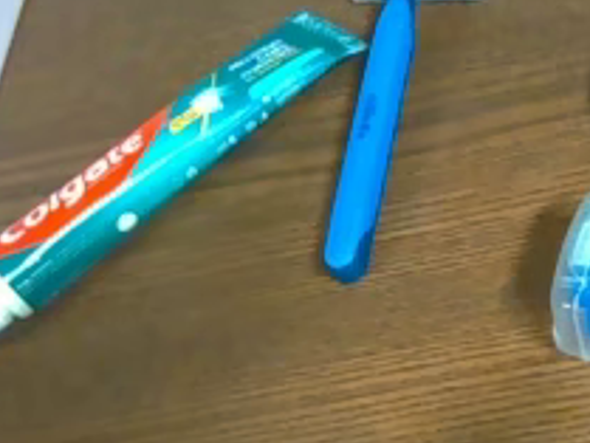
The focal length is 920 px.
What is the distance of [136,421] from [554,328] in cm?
10.7

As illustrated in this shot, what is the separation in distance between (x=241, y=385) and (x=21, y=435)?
0.194ft

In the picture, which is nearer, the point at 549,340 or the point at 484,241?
the point at 549,340

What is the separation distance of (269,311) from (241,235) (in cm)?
2.8

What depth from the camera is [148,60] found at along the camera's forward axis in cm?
31.9

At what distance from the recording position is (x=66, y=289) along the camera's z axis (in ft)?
0.893

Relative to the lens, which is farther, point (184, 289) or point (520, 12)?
point (520, 12)

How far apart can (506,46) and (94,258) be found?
0.134m

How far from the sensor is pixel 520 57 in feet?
0.881

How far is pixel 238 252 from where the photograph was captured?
260 mm

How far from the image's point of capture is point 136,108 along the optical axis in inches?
12.09

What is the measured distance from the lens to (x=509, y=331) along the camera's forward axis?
0.718 ft

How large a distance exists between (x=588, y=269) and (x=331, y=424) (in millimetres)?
72

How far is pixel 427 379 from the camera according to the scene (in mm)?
219

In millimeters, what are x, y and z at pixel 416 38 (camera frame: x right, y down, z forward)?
(39, -58, 287)

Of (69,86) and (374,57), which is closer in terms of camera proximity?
(374,57)

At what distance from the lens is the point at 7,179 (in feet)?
1.007

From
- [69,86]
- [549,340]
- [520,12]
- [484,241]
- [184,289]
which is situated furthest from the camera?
[69,86]

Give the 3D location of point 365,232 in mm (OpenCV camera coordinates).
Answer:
(19, 3, 239)

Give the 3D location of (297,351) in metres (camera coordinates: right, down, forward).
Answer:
(0.002, 0.033, 0.235)

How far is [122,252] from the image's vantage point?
274 millimetres

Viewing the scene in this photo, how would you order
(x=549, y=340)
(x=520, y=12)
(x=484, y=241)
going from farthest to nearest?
(x=520, y=12) → (x=484, y=241) → (x=549, y=340)
